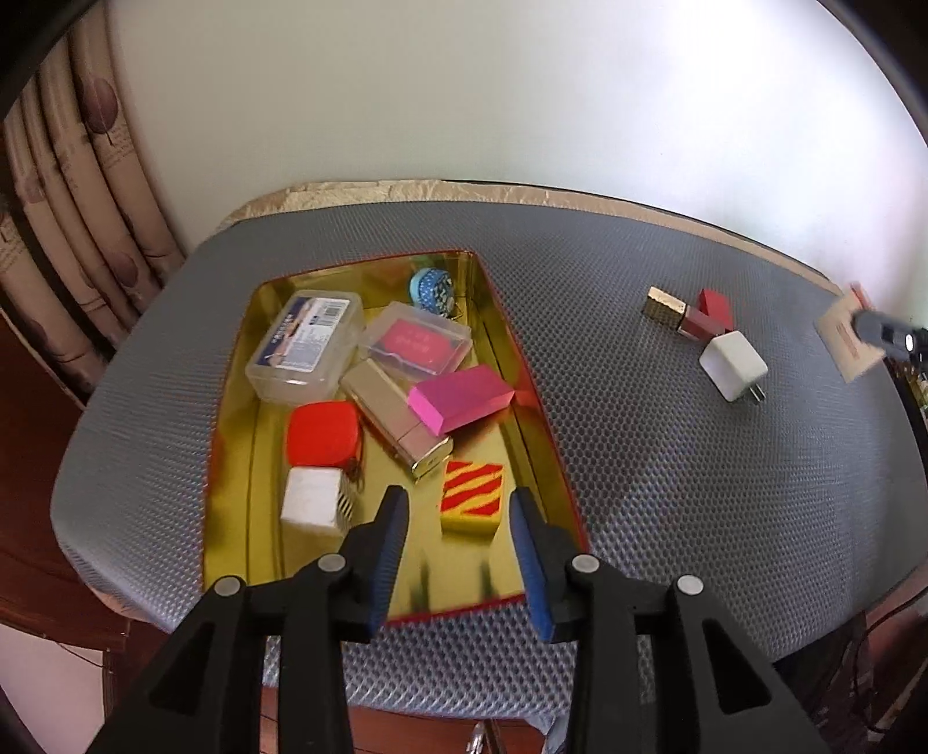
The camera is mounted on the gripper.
the pink block at column 461, row 398 est. width = 0.032 m
depth order the red block at column 714, row 308 vs the pink block at column 461, row 398 - farther = the red block
front-most of the white charger plug at column 734, row 366, the gold block at column 664, row 308 = the white charger plug
the open red tin at column 232, row 406 z-depth = 0.183 m
